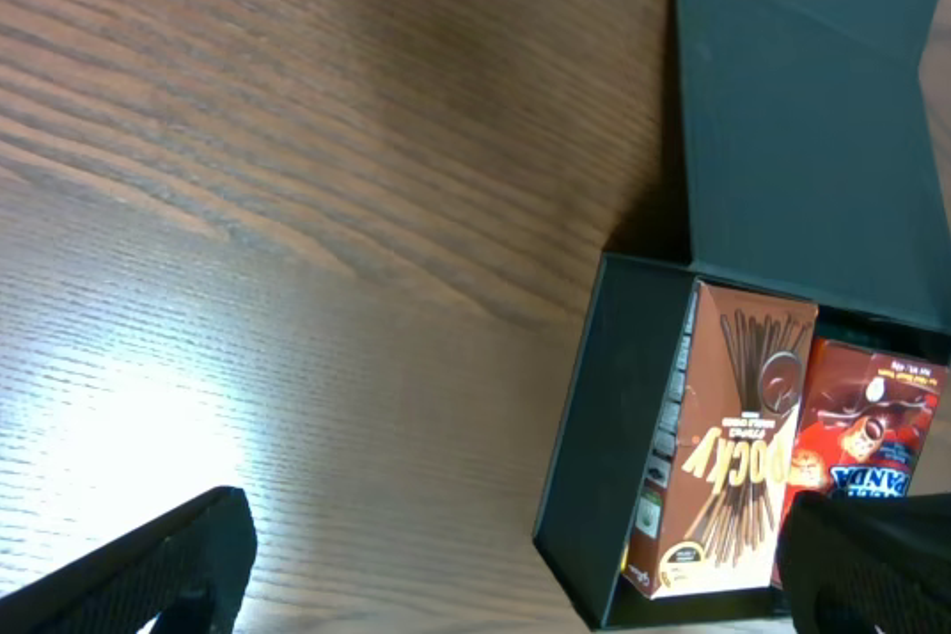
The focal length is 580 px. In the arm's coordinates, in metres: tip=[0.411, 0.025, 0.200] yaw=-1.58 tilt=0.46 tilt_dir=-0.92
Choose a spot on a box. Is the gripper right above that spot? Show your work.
Box: at (710, 501)
Spot straight below the gripper: (356, 308)
Error right in the image ~ 0.151 m
Error up in the image ~ -0.085 m
Image right, in the arm's axes = (cos(yaw), sin(yaw)) = (cos(-1.58), sin(-1.58)) = (-0.009, -1.000)
Image up, in the arm's axes = (-sin(yaw), cos(yaw)) = (1.000, -0.009)
Move = error right * image right + error up * image up = 0.151 * (-0.009, -1.000) + (-0.085) * (1.000, -0.009) = (-0.086, -0.150) m
Goal = tip + move = (0.411, 0.025) + (-0.086, -0.150) = (0.325, -0.125) m
Length of the move = sqrt((-0.086)**2 + (-0.150)**2) = 0.173 m
Lined up (within 0.02 m)? 0.173 >= 0.02, so no
